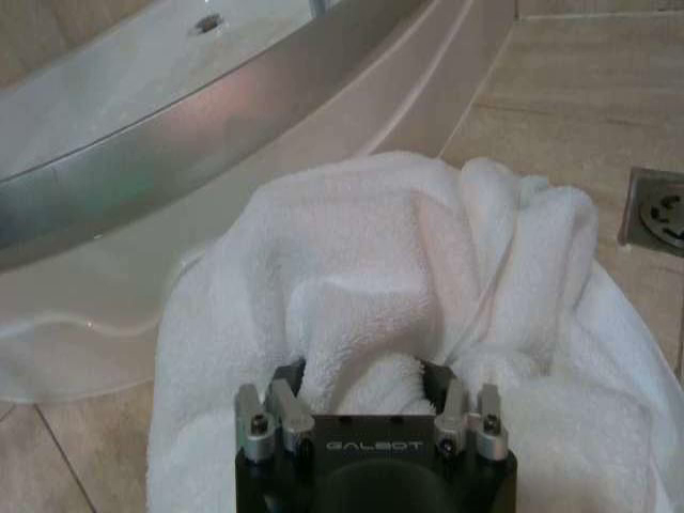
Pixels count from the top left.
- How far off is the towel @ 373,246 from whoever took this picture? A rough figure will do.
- 22 cm
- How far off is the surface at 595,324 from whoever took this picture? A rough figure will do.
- 28 cm
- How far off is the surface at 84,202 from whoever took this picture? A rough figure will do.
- 33 cm
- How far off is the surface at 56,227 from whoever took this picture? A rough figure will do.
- 34 cm
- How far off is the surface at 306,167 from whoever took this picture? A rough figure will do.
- 37 cm
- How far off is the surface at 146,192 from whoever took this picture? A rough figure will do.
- 34 cm
